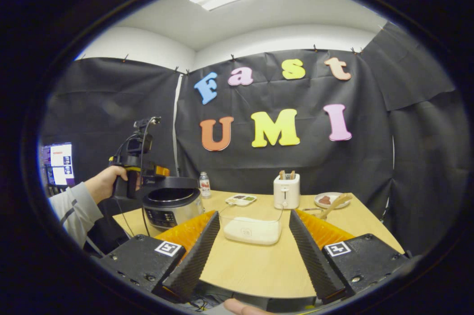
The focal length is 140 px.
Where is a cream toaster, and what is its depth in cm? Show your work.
Location: (287, 191)
Edges: (273, 190), (300, 190)
Apparent size = 300 - 273 = 27 px
Actual size ≈ 13.5 cm
Depth = focal length × actual size / apparent size = 140 × 13.5 / 27 = 70.0 cm
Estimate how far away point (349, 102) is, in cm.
85.0
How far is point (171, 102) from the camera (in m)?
1.330
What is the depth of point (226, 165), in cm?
114.7
